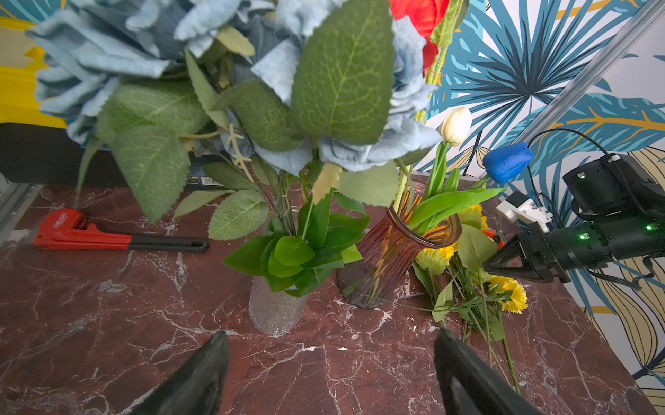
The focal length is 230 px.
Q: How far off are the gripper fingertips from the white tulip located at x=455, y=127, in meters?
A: 0.282m, roughly.
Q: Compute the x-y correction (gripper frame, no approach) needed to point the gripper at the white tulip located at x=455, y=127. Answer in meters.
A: The gripper should go 0.152m to the right and 0.040m up.
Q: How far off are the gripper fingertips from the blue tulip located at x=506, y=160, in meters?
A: 0.252m, roughly.
